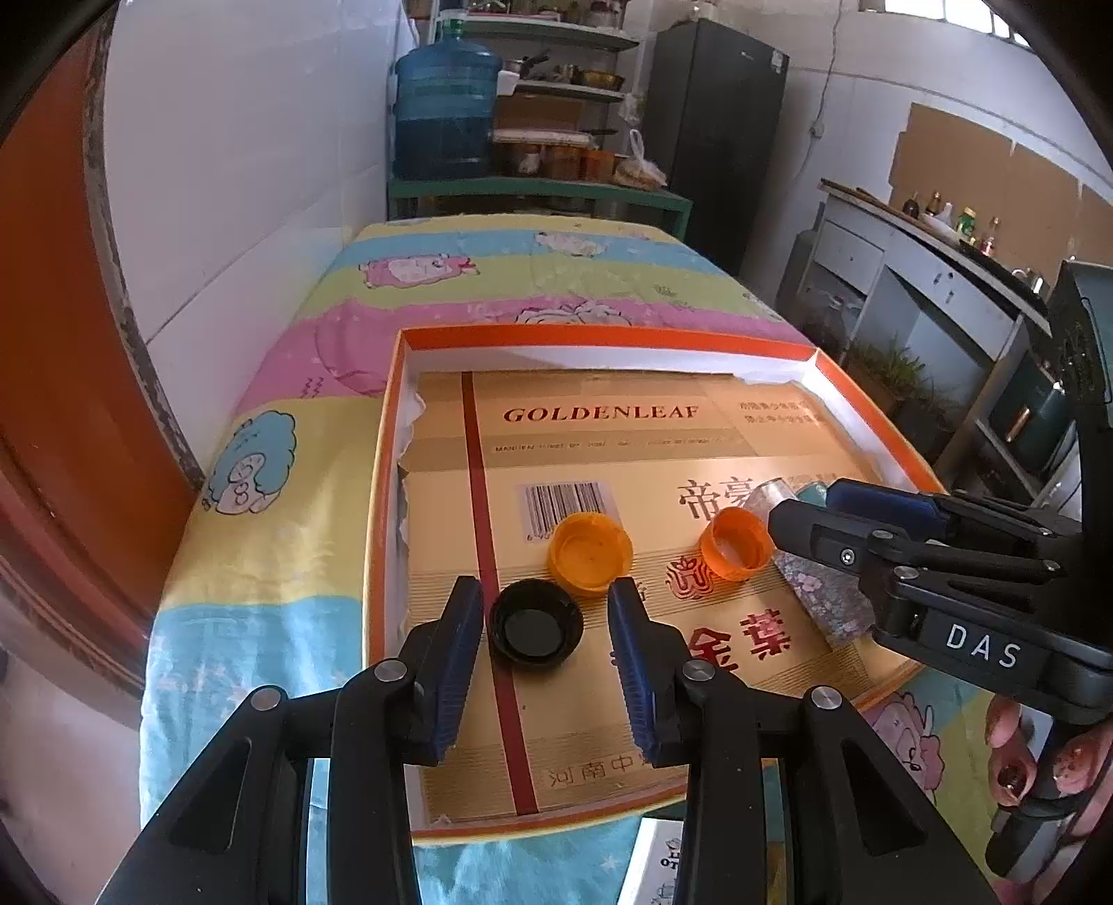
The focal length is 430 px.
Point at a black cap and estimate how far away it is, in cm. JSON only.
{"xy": [535, 626], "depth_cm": 13.5}
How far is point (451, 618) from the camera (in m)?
0.098
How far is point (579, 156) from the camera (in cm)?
91.9
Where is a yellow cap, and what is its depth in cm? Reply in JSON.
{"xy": [589, 548], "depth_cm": 15.5}
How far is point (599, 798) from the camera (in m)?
0.104
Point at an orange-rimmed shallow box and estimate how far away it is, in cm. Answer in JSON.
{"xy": [515, 429], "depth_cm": 21.0}
